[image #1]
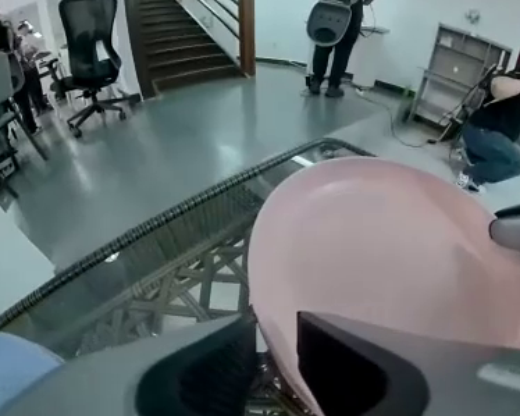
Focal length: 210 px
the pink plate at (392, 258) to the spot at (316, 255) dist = 0.06m
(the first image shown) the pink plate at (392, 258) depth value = 0.14m
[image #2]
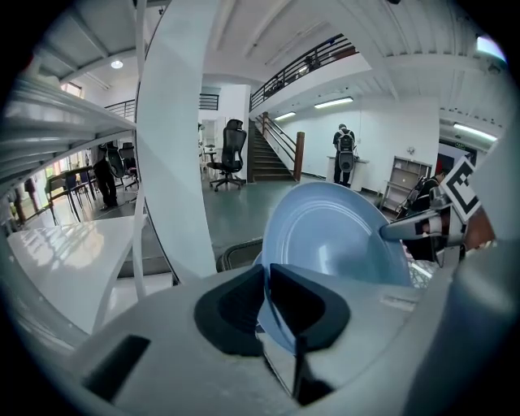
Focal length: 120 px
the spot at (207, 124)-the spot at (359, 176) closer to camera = the spot at (359, 176)
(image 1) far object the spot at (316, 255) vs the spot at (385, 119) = the spot at (385, 119)
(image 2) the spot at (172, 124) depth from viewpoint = 0.31m
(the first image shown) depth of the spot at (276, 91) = 1.99m
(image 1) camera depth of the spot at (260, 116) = 1.47m
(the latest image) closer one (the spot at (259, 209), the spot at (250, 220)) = the spot at (250, 220)
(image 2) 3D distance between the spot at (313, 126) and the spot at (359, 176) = 2.52m
